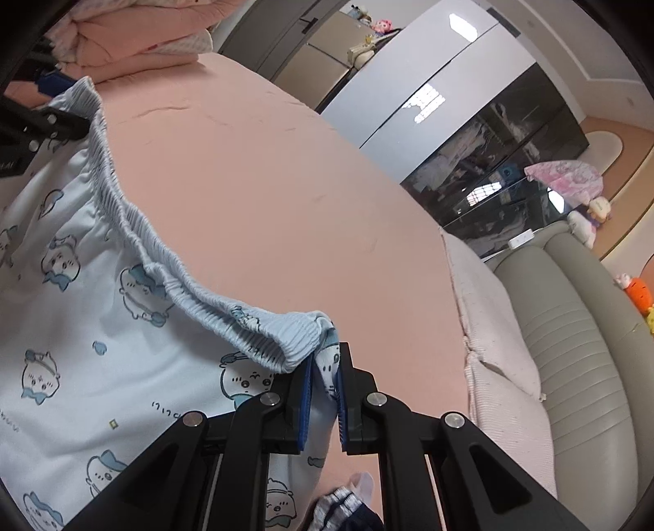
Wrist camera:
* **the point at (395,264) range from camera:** 0.496 m
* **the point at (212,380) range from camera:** 0.116 m
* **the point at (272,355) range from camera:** 0.101 m
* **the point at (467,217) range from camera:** 1.640 m
